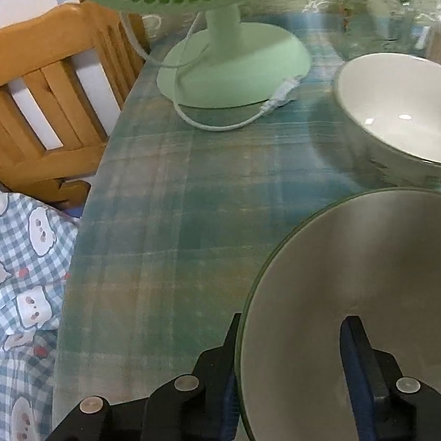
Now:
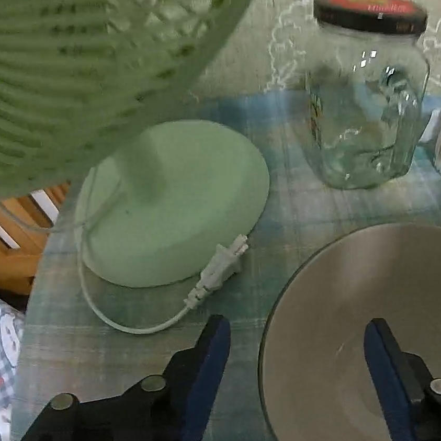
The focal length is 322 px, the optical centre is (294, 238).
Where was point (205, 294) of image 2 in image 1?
[275, 104]
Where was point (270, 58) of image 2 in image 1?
out of view
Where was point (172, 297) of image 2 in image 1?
[249, 111]
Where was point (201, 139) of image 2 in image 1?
[261, 32]
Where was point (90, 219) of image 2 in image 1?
[182, 66]
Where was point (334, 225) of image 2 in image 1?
hidden
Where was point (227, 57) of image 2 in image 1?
out of view
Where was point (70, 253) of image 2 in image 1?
[155, 96]
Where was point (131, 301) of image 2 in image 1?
[214, 115]
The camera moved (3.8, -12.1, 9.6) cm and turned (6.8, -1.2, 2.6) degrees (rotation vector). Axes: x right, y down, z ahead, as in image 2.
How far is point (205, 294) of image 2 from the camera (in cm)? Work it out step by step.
Same point in image 1: (275, 104)
Lens distortion: too large to triangulate
Depth by eye ~ 19.0 cm
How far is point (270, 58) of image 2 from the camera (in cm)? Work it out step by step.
Same point in image 1: out of view, so can't triangulate
Depth by eye ~ 28.4 cm
